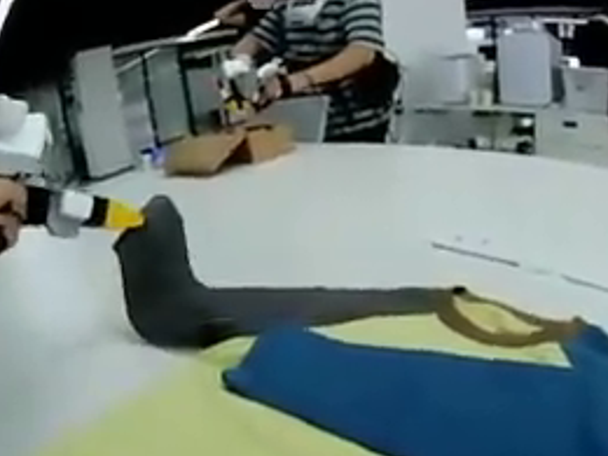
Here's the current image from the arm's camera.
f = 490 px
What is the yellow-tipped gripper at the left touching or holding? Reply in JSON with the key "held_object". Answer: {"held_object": "the end of a dark grey sleeve"}
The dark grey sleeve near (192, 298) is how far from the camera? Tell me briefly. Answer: About 0.496 meters from the camera.
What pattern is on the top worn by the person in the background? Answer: Horizontal stripes
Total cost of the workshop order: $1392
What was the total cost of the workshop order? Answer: $1392
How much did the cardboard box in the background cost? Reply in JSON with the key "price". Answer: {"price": "can't tell from the photo"}
